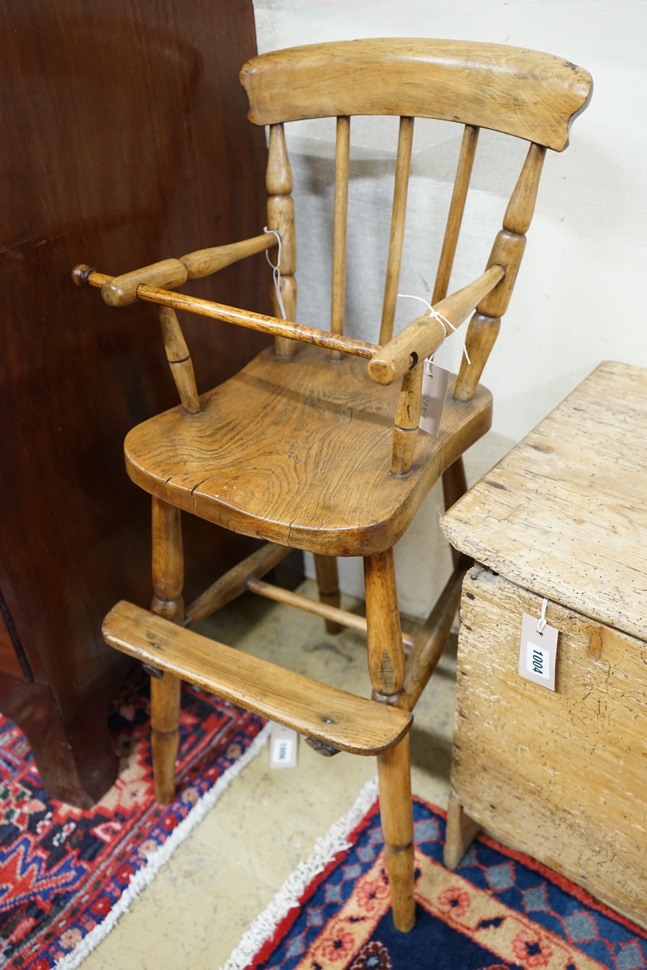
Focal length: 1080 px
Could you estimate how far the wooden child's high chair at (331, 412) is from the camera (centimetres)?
117.0 centimetres

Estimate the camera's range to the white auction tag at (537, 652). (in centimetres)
98.5 centimetres

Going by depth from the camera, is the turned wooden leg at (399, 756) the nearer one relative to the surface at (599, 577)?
No

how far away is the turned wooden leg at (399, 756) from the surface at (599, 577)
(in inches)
11.6 inches

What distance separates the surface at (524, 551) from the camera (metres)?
0.962 metres

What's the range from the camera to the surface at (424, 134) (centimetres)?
123.5 centimetres

